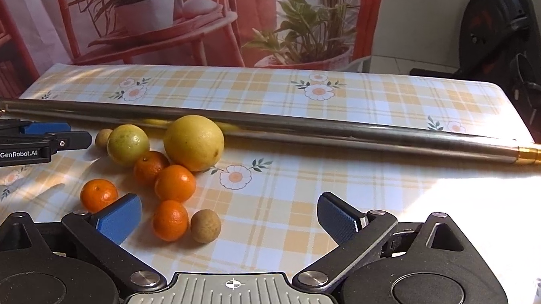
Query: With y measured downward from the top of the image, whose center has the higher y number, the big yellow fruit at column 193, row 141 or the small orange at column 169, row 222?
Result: The small orange.
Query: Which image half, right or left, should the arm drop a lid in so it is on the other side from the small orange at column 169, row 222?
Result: Right.
